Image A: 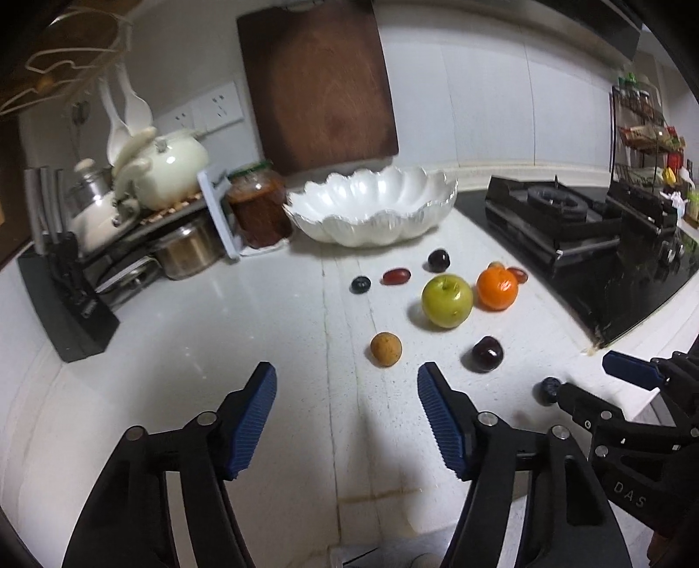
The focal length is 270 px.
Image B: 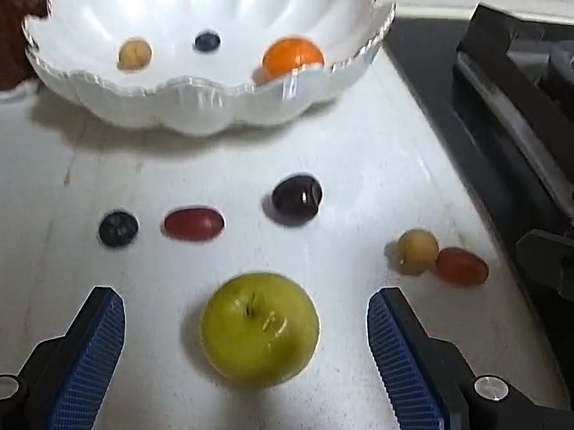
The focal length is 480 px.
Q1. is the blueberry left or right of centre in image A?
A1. Right.

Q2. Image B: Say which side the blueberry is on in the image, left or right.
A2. Left.

